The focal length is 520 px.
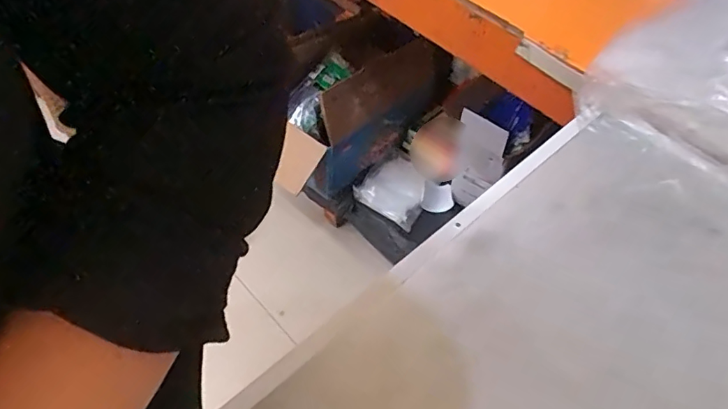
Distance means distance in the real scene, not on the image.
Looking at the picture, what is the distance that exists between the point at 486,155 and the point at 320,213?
0.482 meters

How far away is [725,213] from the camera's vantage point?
398mm

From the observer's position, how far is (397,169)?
1.237m

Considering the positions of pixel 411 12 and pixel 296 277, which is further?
pixel 296 277

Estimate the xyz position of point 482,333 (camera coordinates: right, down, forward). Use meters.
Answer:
(0.080, 0.086, 0.344)

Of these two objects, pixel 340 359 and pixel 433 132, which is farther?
pixel 433 132

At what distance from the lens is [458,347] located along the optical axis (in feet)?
1.111

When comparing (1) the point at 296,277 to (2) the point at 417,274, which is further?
(1) the point at 296,277

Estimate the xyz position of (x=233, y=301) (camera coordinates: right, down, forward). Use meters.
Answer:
(-0.302, 0.225, 1.236)

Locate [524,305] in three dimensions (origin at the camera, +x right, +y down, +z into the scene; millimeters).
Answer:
(111, 69, 352)

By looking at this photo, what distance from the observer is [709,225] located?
39.7 centimetres

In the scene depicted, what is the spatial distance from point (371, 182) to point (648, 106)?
2.668 feet

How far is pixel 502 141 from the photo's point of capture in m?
1.033

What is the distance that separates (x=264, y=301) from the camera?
1.237 metres

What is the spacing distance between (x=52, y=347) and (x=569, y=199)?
1.162 ft

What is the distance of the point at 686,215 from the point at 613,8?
508 mm

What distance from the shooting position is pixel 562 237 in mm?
386

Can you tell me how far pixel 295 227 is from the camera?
1.351 meters

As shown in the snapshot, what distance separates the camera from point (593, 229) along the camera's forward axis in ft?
1.273

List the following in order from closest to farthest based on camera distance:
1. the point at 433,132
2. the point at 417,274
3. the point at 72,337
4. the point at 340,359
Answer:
1. the point at 72,337
2. the point at 340,359
3. the point at 417,274
4. the point at 433,132

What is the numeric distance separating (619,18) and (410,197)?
58.2 centimetres

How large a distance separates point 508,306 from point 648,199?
0.153 metres

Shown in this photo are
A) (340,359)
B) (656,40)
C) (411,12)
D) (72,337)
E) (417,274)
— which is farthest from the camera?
(411,12)
